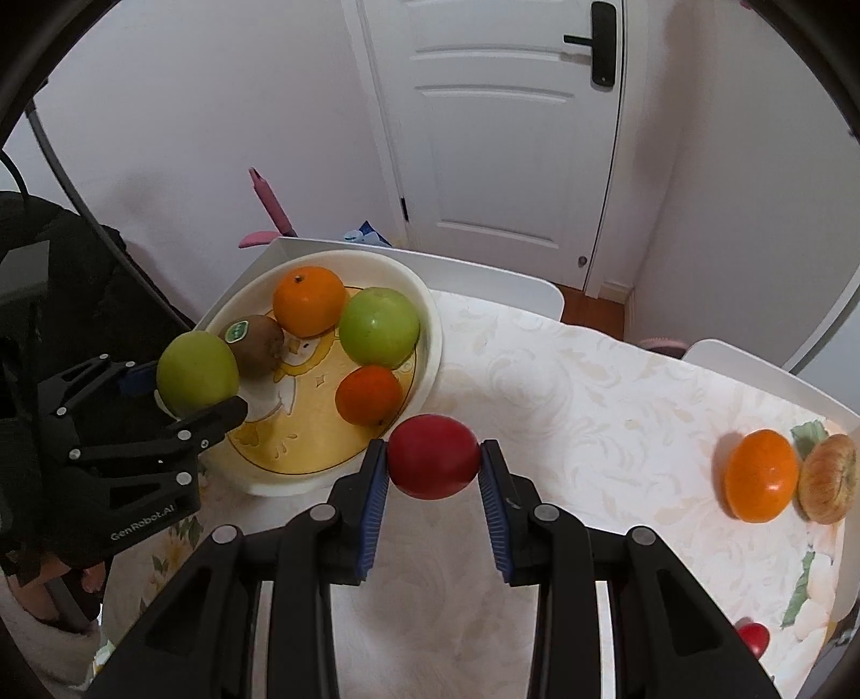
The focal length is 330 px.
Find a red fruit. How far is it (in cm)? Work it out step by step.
Pixel: (434, 455)
Edge pixels: (387, 457), (480, 457)
Size in pixels = 480 - 387 = 93 px
Actual size: about 3.1 cm
Depth = focal length * actual size / size in pixels = 330 * 3.1 / 93 = 11.0 cm
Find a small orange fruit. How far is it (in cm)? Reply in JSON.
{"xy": [309, 299], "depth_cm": 21.7}
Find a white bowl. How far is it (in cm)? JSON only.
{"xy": [359, 268], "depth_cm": 25.5}
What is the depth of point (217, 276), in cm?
65.5
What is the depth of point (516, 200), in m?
1.011
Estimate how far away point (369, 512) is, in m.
0.078
